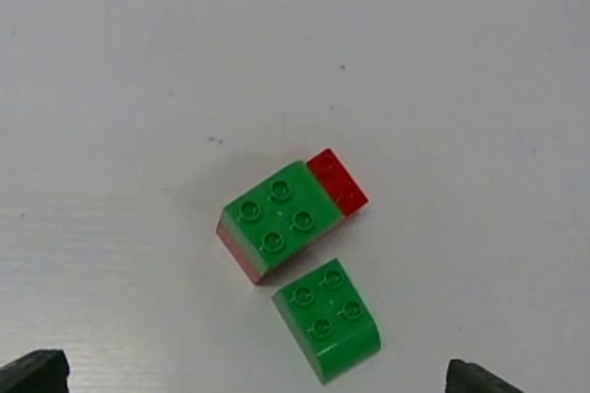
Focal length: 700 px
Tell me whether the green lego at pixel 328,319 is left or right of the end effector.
Relative to the end effector, the green lego at pixel 328,319 falls on the right.
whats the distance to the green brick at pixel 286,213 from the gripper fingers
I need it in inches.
The green brick at pixel 286,213 sits 5.9 inches from the gripper's fingertips.
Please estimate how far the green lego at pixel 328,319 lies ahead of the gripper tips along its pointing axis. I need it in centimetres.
Along where the gripper points, the separation between its tips and the green lego at pixel 328,319 is 10.3 centimetres.
